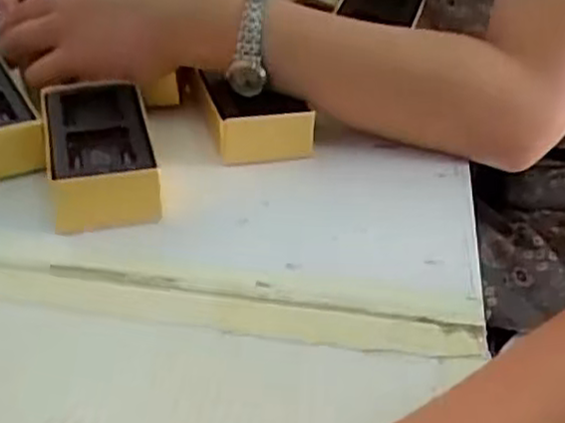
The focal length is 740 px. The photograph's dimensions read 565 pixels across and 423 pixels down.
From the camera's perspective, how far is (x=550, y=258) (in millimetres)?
713

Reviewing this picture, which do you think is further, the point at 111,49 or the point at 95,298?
the point at 111,49

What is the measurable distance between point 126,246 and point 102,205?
0.03 meters

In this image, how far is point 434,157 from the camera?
1.503ft

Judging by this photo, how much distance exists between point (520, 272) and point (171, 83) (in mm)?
409

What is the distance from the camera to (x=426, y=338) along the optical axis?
0.33 m

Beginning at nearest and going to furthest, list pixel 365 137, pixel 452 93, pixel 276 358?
1. pixel 276 358
2. pixel 452 93
3. pixel 365 137

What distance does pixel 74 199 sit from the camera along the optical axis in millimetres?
370

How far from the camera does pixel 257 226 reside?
15.31 inches

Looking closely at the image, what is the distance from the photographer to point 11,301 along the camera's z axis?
0.34 metres

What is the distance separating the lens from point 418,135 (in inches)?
17.64

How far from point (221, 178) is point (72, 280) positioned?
11.6 centimetres

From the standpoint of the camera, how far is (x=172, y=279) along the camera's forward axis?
1.150 feet

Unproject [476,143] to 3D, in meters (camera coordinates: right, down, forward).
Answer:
(0.117, -0.041, 0.447)

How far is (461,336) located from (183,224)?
0.15m

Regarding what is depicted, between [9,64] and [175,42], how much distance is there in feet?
0.40

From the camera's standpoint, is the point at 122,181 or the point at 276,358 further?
the point at 122,181

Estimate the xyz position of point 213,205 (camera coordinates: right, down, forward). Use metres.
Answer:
(-0.037, -0.003, 0.402)

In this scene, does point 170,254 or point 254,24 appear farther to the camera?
point 254,24

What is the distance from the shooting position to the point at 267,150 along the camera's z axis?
0.44 meters

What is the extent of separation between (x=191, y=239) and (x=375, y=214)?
0.329 feet

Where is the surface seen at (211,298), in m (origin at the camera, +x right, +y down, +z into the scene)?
(-0.033, 0.040, 0.343)

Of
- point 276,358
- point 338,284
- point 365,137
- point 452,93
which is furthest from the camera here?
point 365,137
